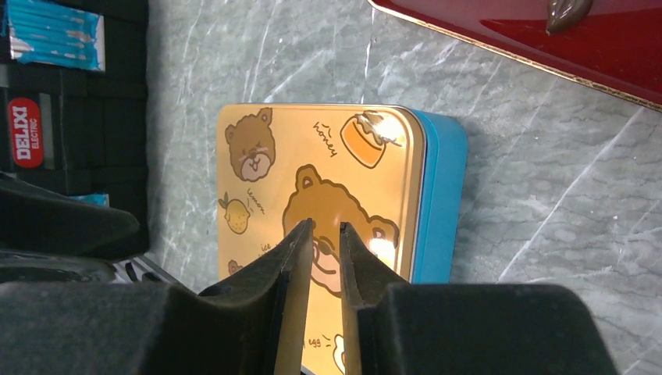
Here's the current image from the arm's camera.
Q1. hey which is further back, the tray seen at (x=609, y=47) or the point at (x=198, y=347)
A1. the tray seen at (x=609, y=47)

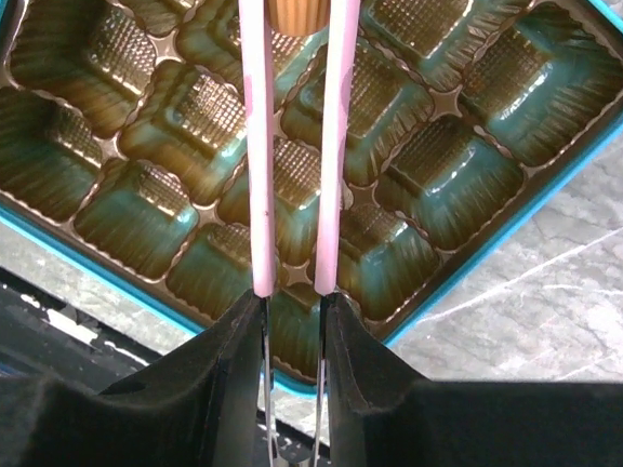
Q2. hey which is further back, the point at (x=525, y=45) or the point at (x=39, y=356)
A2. the point at (x=39, y=356)

